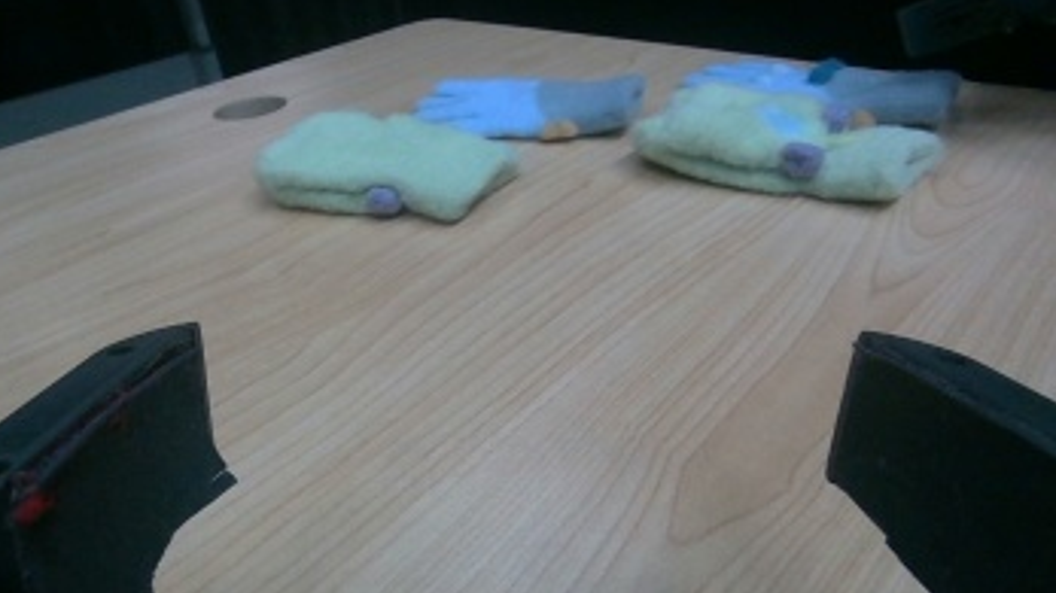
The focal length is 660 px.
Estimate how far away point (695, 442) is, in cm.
17.2
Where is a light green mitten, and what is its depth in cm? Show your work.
Position in the image: (357, 162)
Edges: (260, 156), (512, 175)
Size in pixels = sqrt((512 - 260)**2 + (175 - 156)**2) = 253 px
True size ~ 11.6 cm
Distance from the camera = focal length * true size / size in pixels = 660 * 11.6 / 253 = 30.3 cm
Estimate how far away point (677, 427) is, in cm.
17.6
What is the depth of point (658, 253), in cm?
24.8
